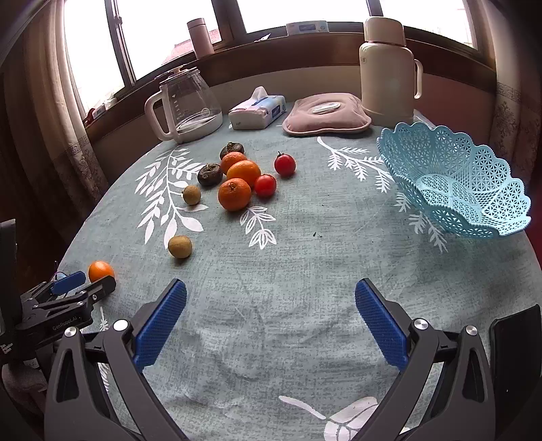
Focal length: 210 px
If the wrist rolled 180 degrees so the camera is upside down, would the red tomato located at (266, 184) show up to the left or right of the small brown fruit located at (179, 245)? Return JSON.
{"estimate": "left"}
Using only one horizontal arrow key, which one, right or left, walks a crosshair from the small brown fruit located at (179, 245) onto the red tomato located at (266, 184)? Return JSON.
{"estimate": "right"}
